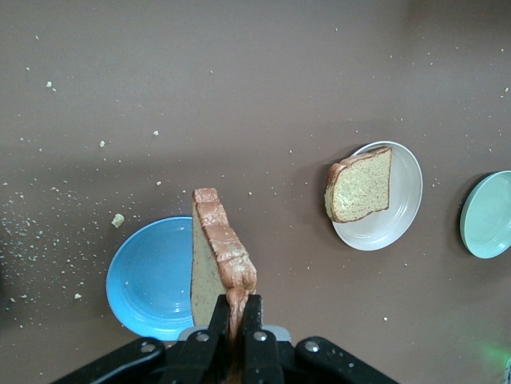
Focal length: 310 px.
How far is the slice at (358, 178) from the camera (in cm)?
52.0
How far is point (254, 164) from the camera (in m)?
0.472
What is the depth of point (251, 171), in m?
0.474
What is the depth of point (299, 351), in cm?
10.7
